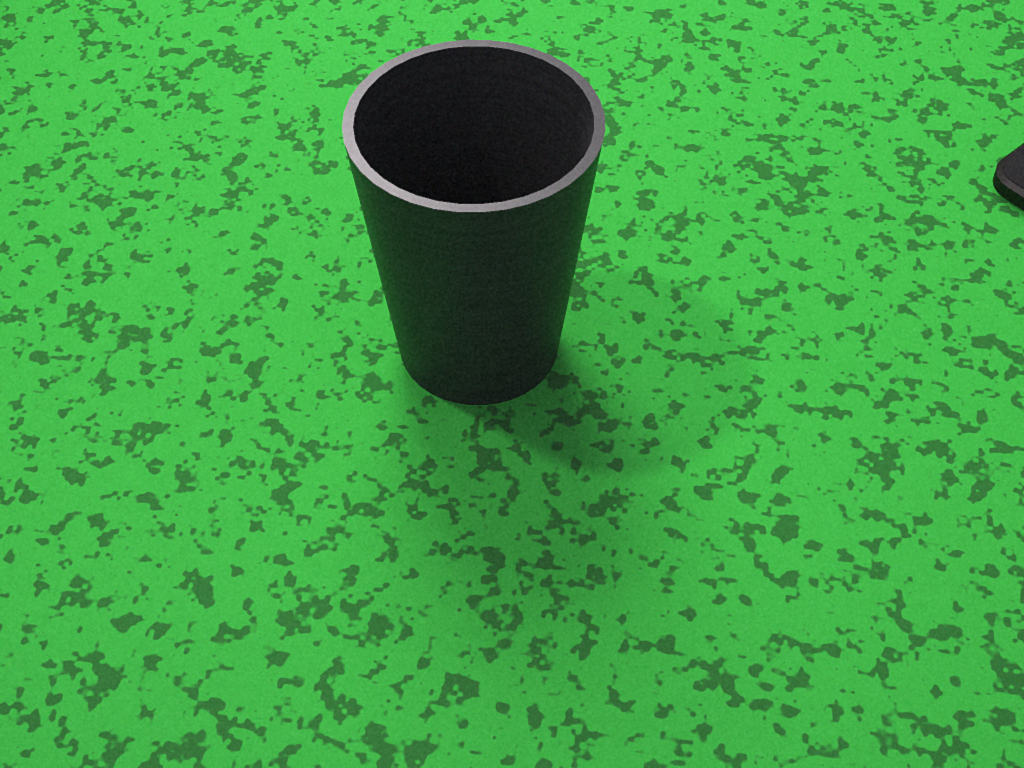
Checking: how far is the cup near <475, 259> from my camera right now? Use a full sentence.

The picture puts the cup near <475, 259> at a depth of 411 mm.

camera to the spot at <873, 298> distance pls
Use a full sentence.

Measured from the camera, the spot at <873, 298> is 499 mm away.

i need the depth for the spot at <582, 395>
Use a full sentence.

The spot at <582, 395> has a depth from the camera of 473 mm.

How much distance separates the camera from the spot at <553, 157>? Use a full sentence.

The spot at <553, 157> sits 451 mm from the camera.

For this photo, is the spot at <458, 162> or the spot at <379, 185> closer to the camera? Use a full sentence.

Out of the spot at <458, 162> and the spot at <379, 185>, closest to the camera is the spot at <379, 185>.

Estimate how far from the lens the spot at <726, 329> is. Use a full sentence.

Seen from the camera, the spot at <726, 329> lies at a depth of 491 mm.

What depth does the camera see the spot at <538, 297> at? Use a full sentence.

From the lens, the spot at <538, 297> is about 434 mm away.

